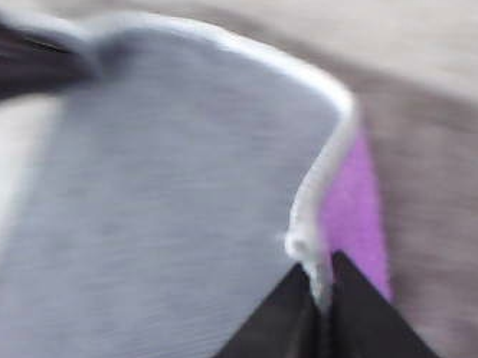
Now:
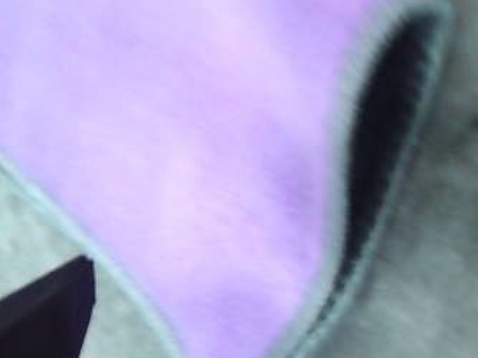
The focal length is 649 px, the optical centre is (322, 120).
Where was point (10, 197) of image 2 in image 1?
out of view
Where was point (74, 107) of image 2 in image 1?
out of view
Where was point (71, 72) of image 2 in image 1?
out of view
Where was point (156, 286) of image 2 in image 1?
out of view
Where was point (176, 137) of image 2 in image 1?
out of view
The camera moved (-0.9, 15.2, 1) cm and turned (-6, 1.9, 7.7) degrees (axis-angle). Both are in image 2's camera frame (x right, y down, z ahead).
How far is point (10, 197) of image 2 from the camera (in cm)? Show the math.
In image 1: out of view, so can't triangulate
Depth by eye ~ 26.2 cm
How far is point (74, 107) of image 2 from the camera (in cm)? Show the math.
In image 1: out of view, so can't triangulate
Depth by eye ~ 22.2 cm
